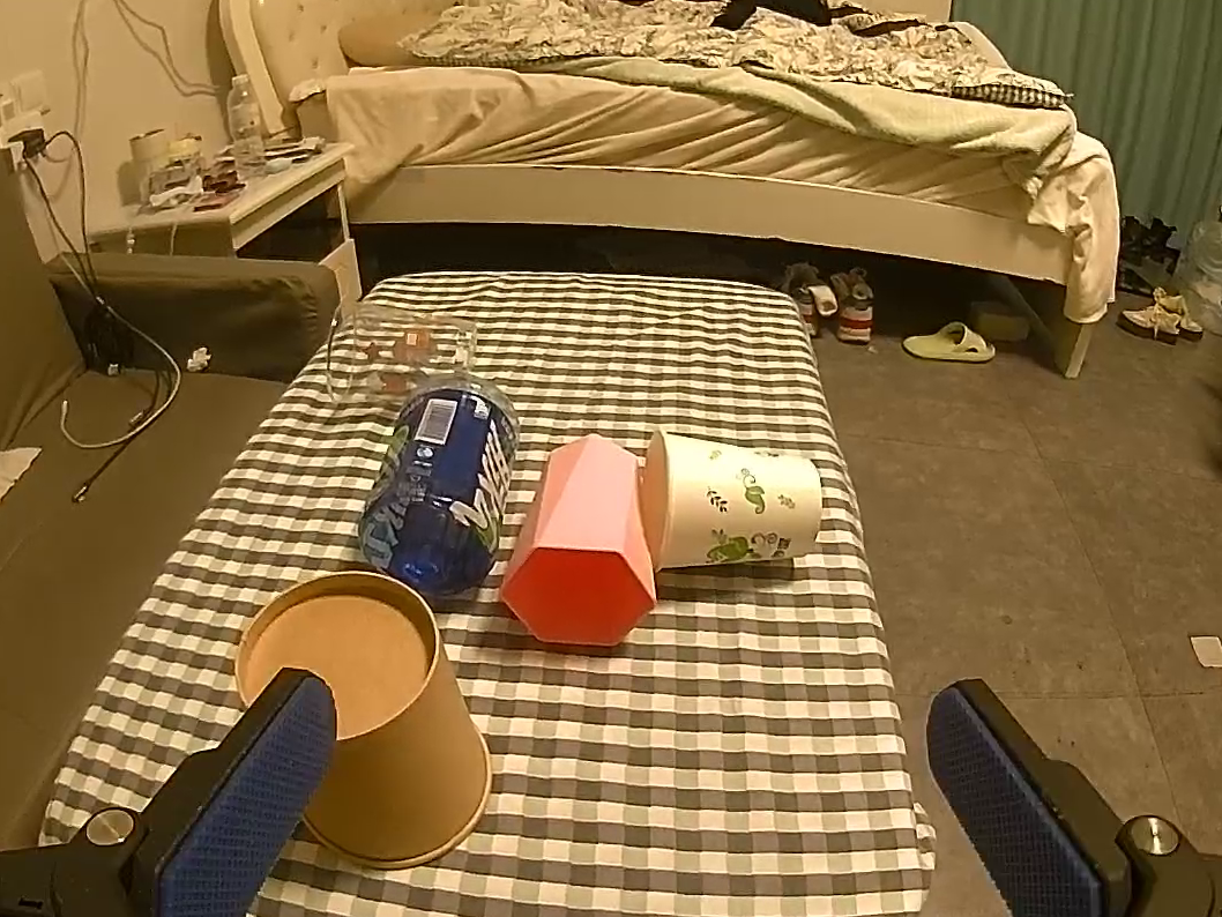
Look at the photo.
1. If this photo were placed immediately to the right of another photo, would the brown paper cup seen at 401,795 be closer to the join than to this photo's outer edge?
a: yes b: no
a
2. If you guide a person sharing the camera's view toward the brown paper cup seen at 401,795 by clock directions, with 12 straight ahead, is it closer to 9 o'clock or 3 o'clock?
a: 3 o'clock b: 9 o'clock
b
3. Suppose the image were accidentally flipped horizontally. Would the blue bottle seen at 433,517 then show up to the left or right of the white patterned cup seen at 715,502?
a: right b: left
a
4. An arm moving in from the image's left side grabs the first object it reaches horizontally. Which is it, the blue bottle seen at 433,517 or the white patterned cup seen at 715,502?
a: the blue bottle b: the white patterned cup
a
